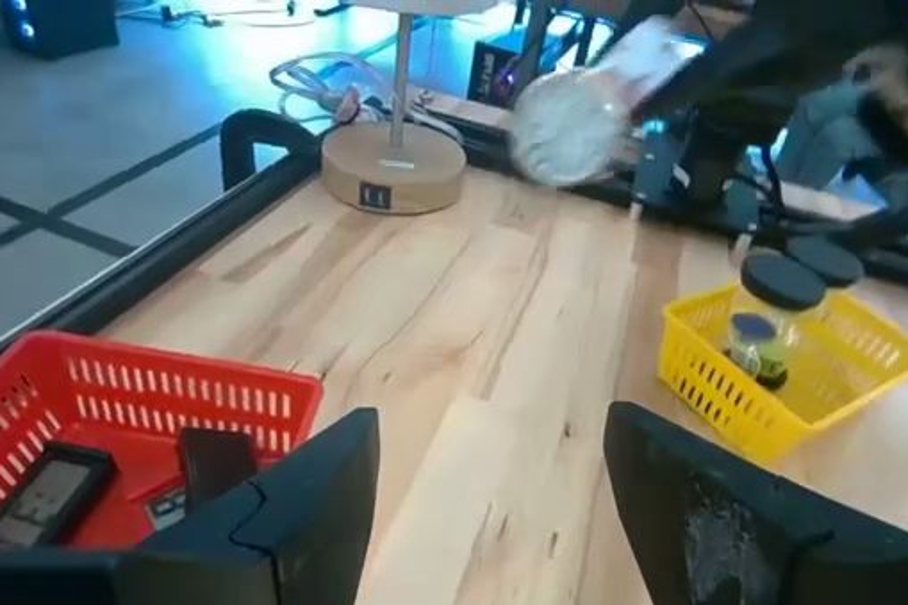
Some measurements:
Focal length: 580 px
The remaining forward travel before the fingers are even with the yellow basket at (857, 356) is 28 cm.
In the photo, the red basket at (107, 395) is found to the left of the gripper.
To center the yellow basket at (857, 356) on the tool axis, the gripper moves 28 cm right and 10 cm down.
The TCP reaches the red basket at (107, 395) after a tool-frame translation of 19 cm left, 8 cm down and 17 cm forward.
